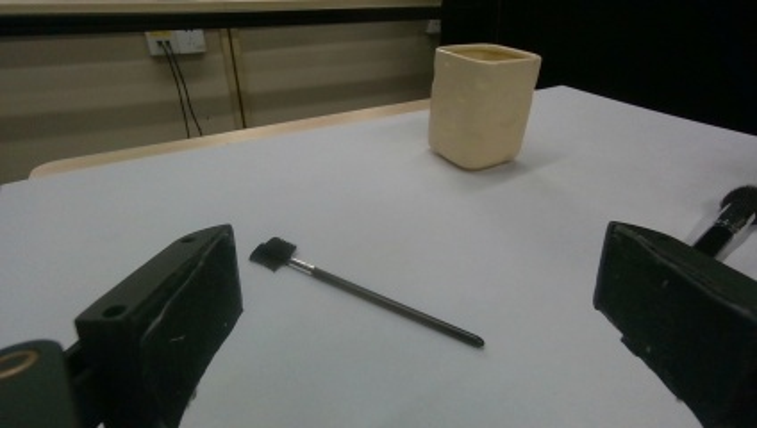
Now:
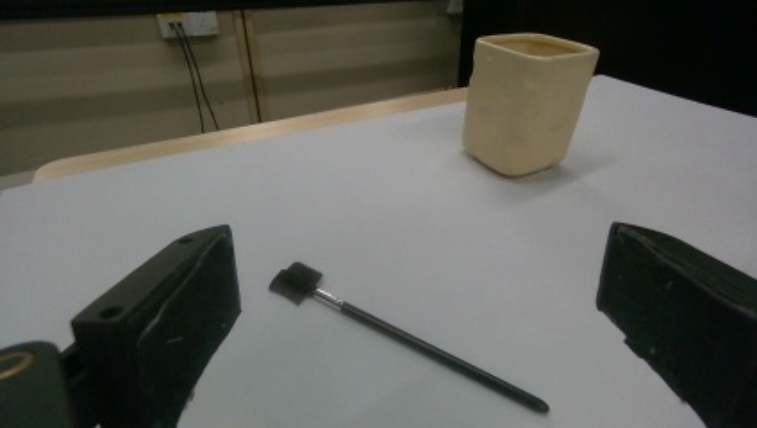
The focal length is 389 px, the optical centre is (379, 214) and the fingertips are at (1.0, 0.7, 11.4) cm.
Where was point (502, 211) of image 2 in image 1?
[462, 198]
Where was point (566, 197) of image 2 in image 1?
[520, 186]
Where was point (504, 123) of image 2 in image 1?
[461, 121]
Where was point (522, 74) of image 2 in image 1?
[474, 77]
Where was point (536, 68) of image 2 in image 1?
[485, 71]
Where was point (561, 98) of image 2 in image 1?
[509, 98]
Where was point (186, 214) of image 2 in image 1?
[175, 204]
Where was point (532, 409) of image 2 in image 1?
[472, 345]
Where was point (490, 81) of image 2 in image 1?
[448, 84]
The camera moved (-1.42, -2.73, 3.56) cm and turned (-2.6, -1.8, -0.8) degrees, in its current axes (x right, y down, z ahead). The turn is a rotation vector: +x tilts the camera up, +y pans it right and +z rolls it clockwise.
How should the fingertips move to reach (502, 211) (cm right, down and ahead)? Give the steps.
Same point in image 1: (462, 198)
Lens distortion: small
Without the rotation = (462, 198) rotated by (2.6, 1.8, 0.8) degrees = (475, 181)
Shift in y = 181 - 211 = -30 px
Pixels from centre = 181 - 214 = -33 px
Depth = (focal length * move down - pixels from centre * move ahead) / shift = (389 * (-2.73) - (-33) * 3.56) / (-30) = (-1061.97 - (-117.48)) / (-30) = -944.49 / (-30) = 31.5 cm
Right of the camera = (x - centre x) * depth / focal length = (502 - 379) * 31.5 / 389 = 10.0 cm
Down from the camera = (y - centre y) * depth / focal length = (211 - 214) * 31.5 / 389 = -0.2 cm
From the fingertips = (right, down, depth) - fingertips = (10.0, -0.2, 31.5) - (1.0, 0.7, 11.4) = (9.0, -0.9, 20.1) cm
Between the fingers? no
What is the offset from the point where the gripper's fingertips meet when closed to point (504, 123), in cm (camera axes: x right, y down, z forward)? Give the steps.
Same point in image 1: (461, 121)
Lens distortion: small
Without the rotation = (461, 121) rotated by (2.6, 1.8, 0.8) degrees = (476, 103)
Shift in x = 476 - 504 = -28 px
Pixels from centre = 476 - 379 = 97 px
Depth = (focal length * move right - pixels from centre * move ahead) / shift = (389 * (-1.42) - 97 * 3.56) / (-28) = (-552.38 - 345.32) / (-28) = -897.7 / (-28) = 32.1 cm
Right of the camera = (x - centre x) * depth / focal length = (504 - 379) * 32.1 / 389 = 10.3 cm
Down from the camera = (y - centre y) * depth / focal length = (123 - 214) * 32.1 / 389 = -7.5 cm
From the fingertips = (right, down, depth) - fingertips = (10.3, -7.5, 32.1) - (1.0, 0.7, 11.4) = (9.3, -8.2, 20.7) cm
Between the fingers? no
